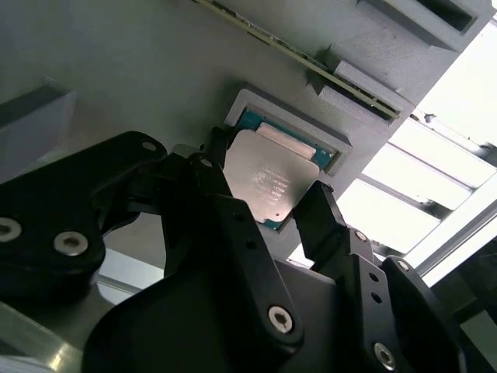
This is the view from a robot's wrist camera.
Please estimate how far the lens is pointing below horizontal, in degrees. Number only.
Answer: 58
